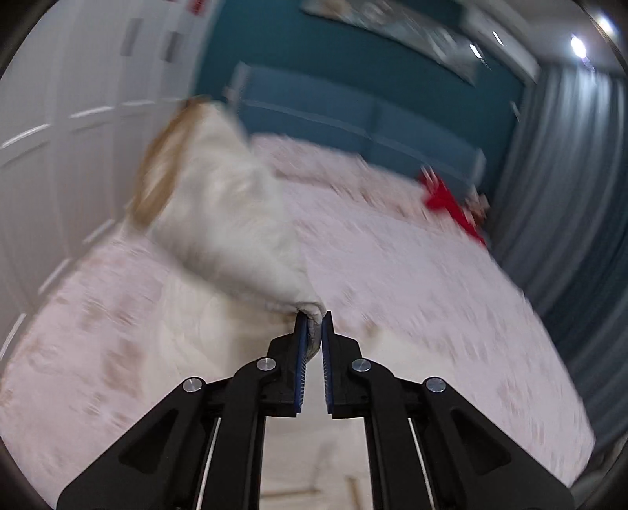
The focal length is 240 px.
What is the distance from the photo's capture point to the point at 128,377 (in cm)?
26.4

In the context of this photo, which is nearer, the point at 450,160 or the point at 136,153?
the point at 136,153

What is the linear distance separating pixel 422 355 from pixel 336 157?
1.14 meters

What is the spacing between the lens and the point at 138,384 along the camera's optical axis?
0.26m

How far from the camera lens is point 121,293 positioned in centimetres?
37.8

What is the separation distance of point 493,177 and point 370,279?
2025 millimetres

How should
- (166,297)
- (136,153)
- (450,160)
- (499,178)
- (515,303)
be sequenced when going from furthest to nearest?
1. (499,178)
2. (450,160)
3. (136,153)
4. (515,303)
5. (166,297)

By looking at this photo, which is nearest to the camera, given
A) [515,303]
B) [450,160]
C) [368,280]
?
[368,280]

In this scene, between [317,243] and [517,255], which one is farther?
[517,255]

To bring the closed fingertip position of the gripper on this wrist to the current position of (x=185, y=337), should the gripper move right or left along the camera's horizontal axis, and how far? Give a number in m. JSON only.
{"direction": "left", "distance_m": 0.220}

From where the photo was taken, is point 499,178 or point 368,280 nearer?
point 368,280

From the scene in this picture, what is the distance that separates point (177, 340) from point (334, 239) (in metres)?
0.60

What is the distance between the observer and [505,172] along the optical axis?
1.65 meters

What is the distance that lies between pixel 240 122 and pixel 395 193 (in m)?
1.07

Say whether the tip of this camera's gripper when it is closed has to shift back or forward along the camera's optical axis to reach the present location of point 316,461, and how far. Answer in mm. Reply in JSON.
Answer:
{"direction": "forward", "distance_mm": 119}

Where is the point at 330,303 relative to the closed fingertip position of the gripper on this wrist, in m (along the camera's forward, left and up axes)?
(0.432, -0.040, -0.079)

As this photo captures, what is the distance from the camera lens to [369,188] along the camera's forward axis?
4.180ft

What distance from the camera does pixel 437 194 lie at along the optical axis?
1.33 metres

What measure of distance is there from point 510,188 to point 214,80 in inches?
103.27

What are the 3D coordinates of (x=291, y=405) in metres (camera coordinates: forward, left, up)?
(0.063, 0.007, -0.046)

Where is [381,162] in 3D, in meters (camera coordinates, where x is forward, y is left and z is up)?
(1.540, -0.464, 0.638)

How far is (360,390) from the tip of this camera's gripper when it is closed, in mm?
65

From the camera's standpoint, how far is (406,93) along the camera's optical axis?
1392mm

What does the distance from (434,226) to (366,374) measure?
1.44 metres

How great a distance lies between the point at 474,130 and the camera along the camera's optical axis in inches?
59.36

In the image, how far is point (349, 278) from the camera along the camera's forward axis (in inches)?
26.10

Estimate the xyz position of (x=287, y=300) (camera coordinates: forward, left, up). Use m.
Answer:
(0.108, 0.012, -0.021)
